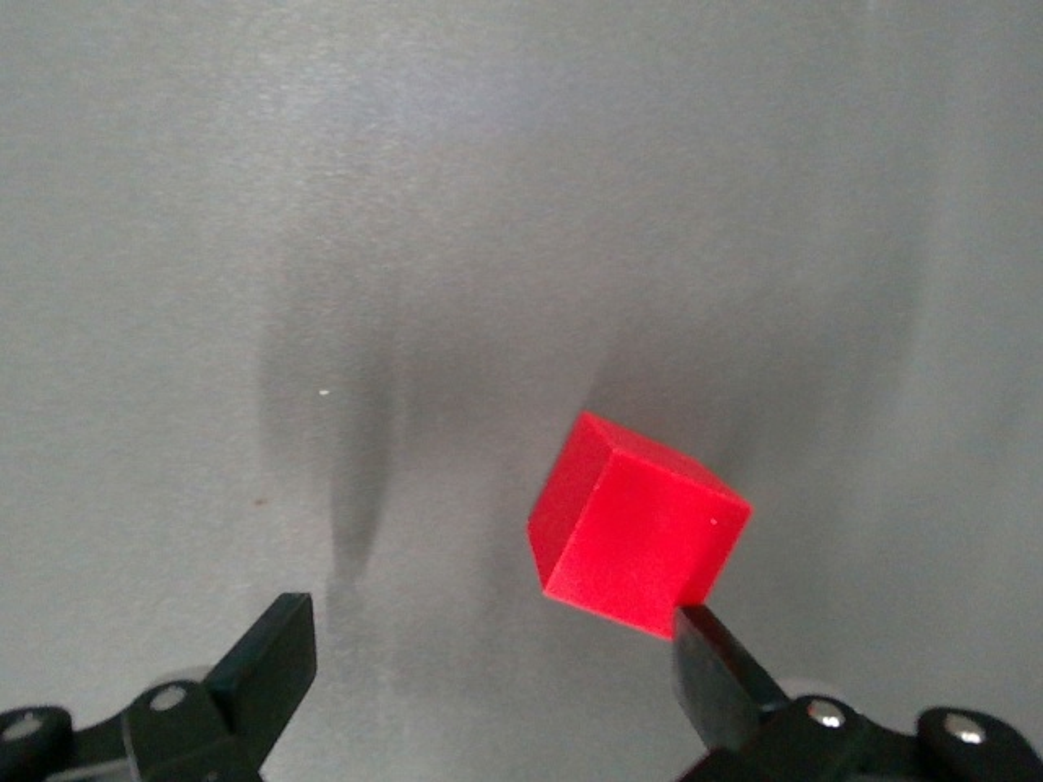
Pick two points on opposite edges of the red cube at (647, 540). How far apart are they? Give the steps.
Actual span ≈ 4.5 cm
Edge pixels: (544, 490), (717, 574)
Span in pixels = √((717 - 544)² + (574 - 490)²) = 192 px
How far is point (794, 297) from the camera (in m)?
0.16
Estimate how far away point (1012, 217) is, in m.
0.16
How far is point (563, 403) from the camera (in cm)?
16.1
